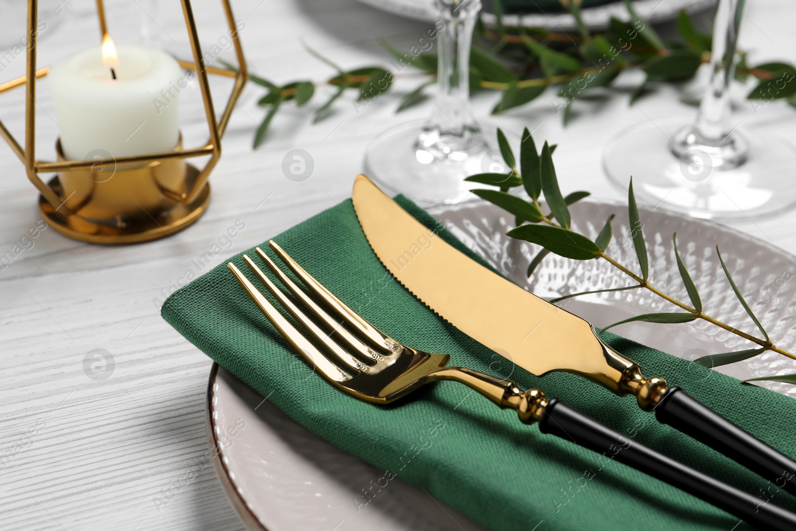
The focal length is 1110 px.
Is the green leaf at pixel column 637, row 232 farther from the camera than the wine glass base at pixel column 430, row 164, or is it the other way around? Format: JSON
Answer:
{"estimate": "wine glass base"}
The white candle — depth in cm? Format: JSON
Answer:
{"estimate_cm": 45.0}
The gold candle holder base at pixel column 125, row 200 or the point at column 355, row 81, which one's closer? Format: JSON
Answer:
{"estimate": "gold candle holder base at pixel column 125, row 200"}
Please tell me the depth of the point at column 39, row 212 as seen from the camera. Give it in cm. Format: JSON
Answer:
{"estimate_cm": 49.4}
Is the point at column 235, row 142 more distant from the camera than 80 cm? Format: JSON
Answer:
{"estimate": false}
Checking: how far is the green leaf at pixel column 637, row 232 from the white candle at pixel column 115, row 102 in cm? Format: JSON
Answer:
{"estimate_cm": 21.5}
